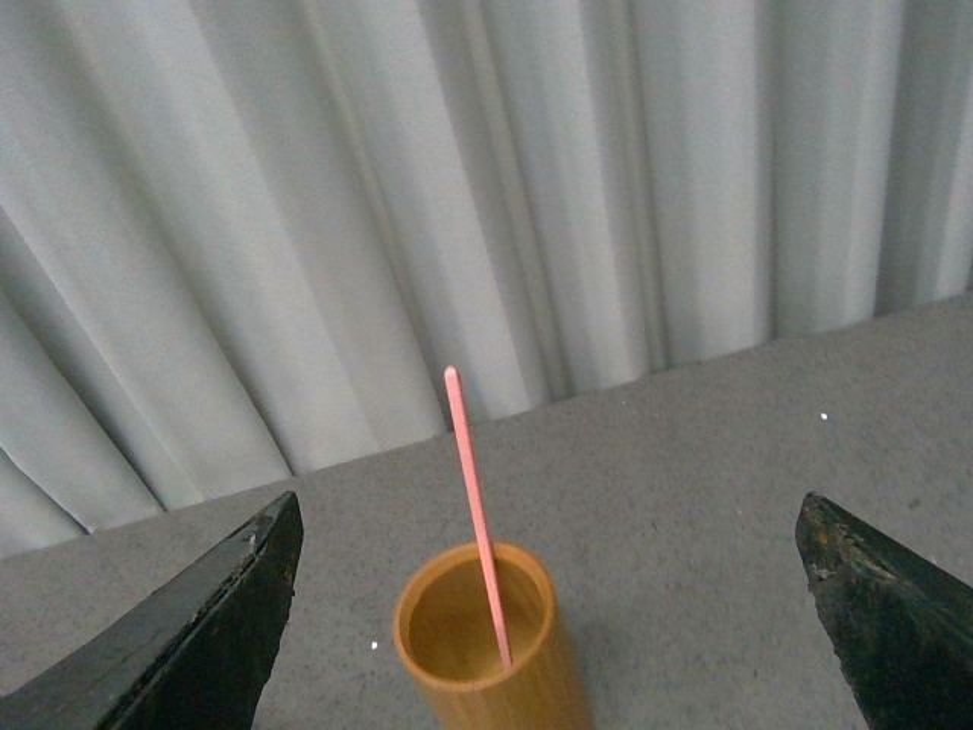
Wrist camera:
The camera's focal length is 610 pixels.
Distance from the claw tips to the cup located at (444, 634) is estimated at 255 millimetres.
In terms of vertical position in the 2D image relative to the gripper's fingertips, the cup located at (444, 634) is further down.
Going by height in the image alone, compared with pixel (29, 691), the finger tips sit higher.
